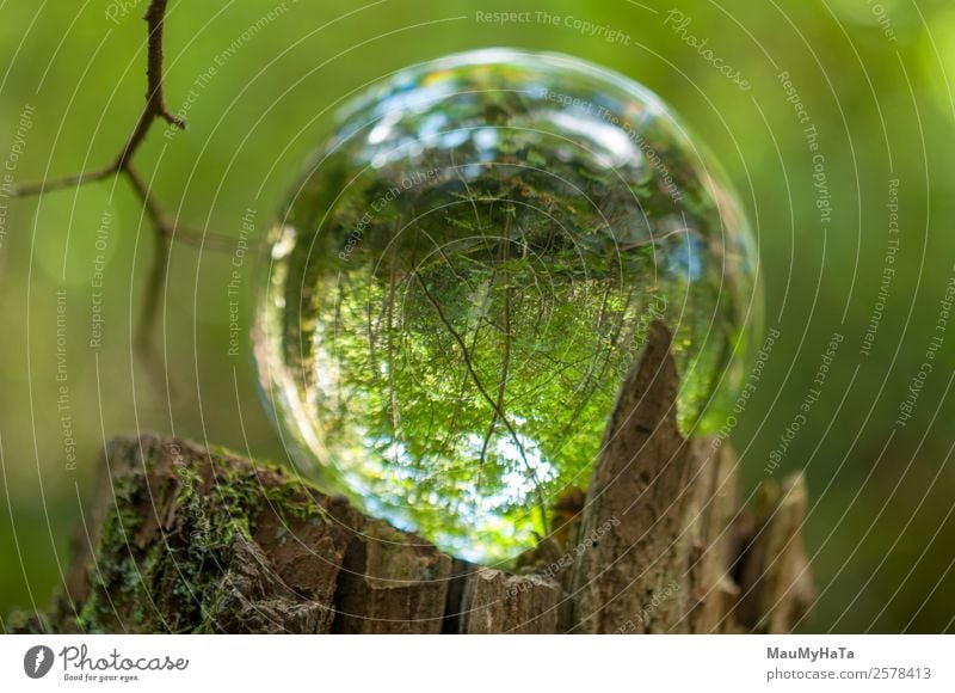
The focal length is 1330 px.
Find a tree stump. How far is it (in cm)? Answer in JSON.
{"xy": [402, 581], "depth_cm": 20.8}
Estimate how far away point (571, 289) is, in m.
0.20
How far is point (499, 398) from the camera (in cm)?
20.5
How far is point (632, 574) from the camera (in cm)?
21.7
